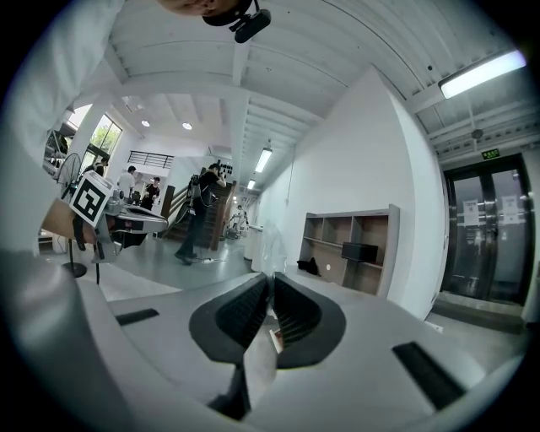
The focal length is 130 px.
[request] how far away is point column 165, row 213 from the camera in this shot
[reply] 267.0 centimeters
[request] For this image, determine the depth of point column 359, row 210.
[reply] 87.7 centimeters
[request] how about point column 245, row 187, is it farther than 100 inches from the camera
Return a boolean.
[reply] True
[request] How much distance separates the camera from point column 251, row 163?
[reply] 387.2 centimeters
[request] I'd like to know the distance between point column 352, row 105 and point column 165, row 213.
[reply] 415.4 centimeters
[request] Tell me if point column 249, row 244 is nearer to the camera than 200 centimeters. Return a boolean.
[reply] False
